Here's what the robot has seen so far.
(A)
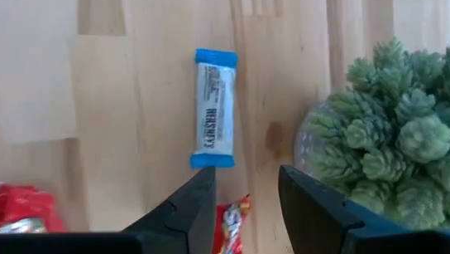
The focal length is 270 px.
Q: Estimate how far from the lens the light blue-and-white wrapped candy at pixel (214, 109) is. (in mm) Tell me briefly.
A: Approximately 201 mm.
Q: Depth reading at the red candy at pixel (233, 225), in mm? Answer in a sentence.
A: That's 203 mm.
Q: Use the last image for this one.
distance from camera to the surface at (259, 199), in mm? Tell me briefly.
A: Approximately 238 mm.
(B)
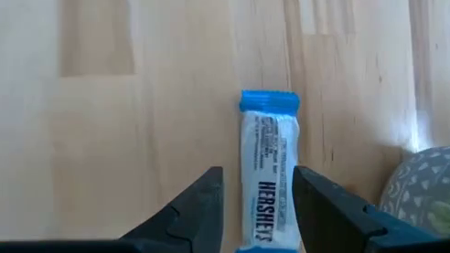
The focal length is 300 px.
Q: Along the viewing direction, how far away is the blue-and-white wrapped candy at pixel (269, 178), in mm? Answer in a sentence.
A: That's 145 mm.
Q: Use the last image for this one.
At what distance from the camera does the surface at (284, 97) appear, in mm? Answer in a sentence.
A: The camera is 154 mm from the surface at (284, 97).
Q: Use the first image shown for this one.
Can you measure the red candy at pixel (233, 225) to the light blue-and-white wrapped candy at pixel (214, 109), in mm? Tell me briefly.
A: About 88 mm, straight-line.
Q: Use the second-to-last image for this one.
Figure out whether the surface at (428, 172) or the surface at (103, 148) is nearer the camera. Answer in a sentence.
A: The surface at (428, 172) is closer.
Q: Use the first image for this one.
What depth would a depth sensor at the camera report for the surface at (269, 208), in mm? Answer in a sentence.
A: I'd estimate 242 mm.
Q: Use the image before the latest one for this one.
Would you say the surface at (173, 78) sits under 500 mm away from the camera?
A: yes
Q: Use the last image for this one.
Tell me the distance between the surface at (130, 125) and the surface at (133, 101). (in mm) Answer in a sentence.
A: I'd say 11 mm.
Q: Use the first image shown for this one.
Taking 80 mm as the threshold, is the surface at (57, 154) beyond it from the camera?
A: yes
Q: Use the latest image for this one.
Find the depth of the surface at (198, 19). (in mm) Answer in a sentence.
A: It's 151 mm away.
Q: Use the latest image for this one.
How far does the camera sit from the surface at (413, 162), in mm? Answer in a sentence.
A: The camera is 168 mm from the surface at (413, 162).
